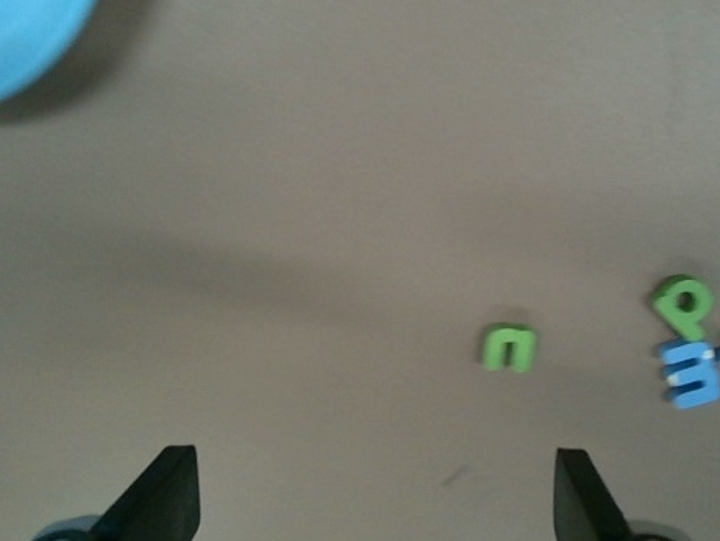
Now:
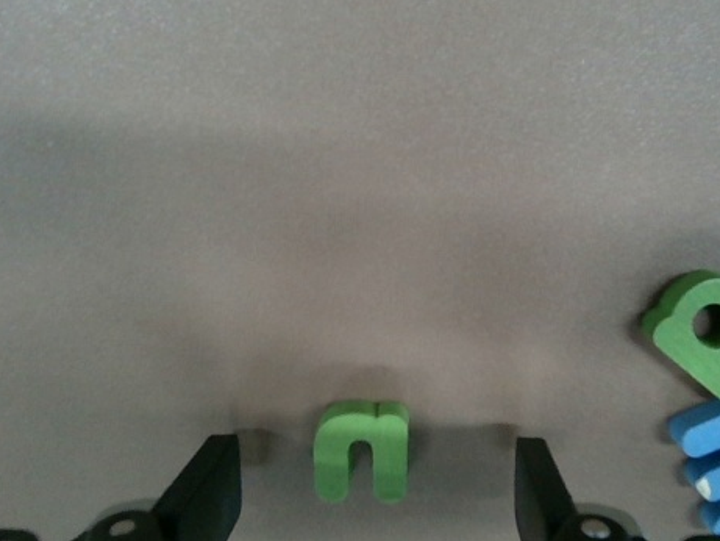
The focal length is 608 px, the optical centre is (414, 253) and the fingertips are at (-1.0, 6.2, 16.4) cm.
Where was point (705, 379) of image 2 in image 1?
[678, 327]
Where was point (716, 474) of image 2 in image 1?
[678, 373]
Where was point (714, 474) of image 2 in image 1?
[677, 373]
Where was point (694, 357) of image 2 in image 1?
[673, 316]
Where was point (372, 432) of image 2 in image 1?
[515, 337]
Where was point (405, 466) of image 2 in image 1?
[532, 356]
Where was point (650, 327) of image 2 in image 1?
[653, 300]
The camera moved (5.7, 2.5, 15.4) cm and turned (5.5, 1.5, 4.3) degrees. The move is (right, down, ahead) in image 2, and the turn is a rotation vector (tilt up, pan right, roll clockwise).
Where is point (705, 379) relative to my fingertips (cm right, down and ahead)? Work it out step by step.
In image 1: (678, 327)
Lens distortion: small, but the point shifts too little to triangulate reliably
Depth: about 14.6 cm
Right of the camera = (x - centre x) * depth / focal length = (705 - 414) * 14.6 / 608 = 7.0 cm
Down from the camera = (y - centre y) * depth / focal length = (379 - 253) * 14.6 / 608 = 3.0 cm
Offset = (right, down, depth) - fingertips = (7.0, 3.0, 14.6) - (-1.0, 6.2, 16.4) = (8.0, -3.2, -1.8) cm
Would the fingertips close on that exact spot? no
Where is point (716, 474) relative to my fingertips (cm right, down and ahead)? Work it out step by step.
In image 1: (678, 373)
Lens distortion: small
With the camera's turn undone = (678, 373) rotated by (-5.5, -1.5, -4.3) degrees = (675, 413)
Shift in y = 413 - 474 = -61 px
Pixels from centre = 413 - 253 = 160 px
Depth = (focal length * move down - pixels from centre * move ahead) / shift = (608 * 2.5 - 160 * 15.4) / (-61) = (1520 - 2464) / (-61) = -944 / (-61) = 15.5 cm
Right of the camera = (x - centre x) * depth / focal length = (716 - 414) * 15.5 / 608 = 7.7 cm
Down from the camera = (y - centre y) * depth / focal length = (474 - 253) * 15.5 / 608 = 5.6 cm
Offset = (right, down, depth) - fingertips = (7.7, 5.6, 15.5) - (-1.0, 6.2, 16.4) = (8.7, -0.6, -0.9) cm
Would the fingertips close on that exact spot? no
